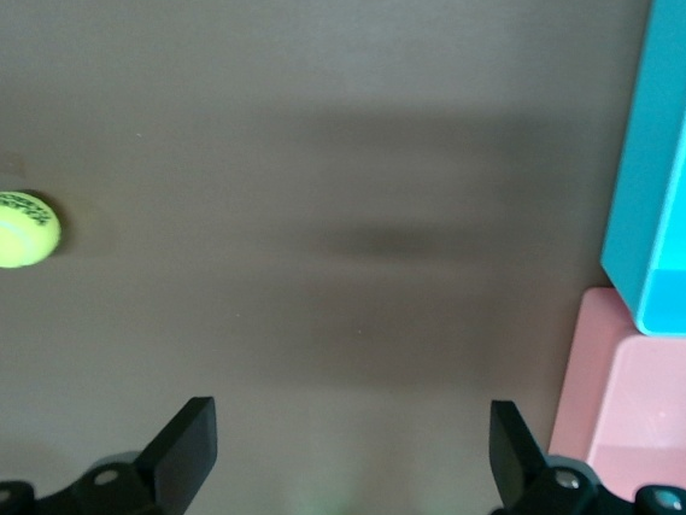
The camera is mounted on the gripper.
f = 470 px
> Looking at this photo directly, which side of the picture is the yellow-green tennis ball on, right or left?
left
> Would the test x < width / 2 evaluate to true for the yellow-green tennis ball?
yes
